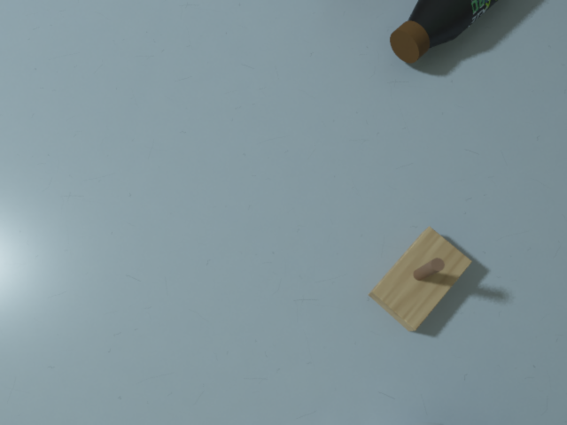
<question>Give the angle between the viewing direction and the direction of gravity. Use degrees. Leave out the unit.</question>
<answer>17</answer>
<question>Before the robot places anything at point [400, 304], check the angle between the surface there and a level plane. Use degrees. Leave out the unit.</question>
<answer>0</answer>
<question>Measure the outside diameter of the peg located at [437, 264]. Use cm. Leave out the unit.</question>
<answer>0.8</answer>
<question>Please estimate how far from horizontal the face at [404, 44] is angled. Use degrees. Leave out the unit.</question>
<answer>90</answer>
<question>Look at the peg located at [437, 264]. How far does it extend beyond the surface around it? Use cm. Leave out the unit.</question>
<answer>4.0</answer>
